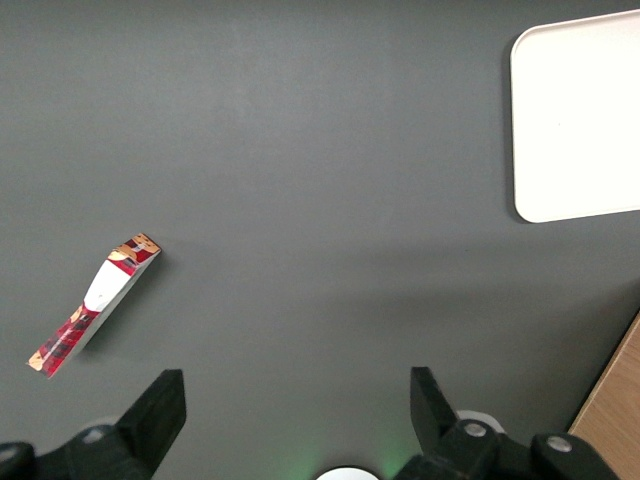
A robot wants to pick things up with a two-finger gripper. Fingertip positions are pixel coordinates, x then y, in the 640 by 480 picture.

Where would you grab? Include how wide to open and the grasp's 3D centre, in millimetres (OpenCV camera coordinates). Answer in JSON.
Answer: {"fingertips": [[79, 301], [107, 322]], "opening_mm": 50, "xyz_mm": [-342, 99, 574]}

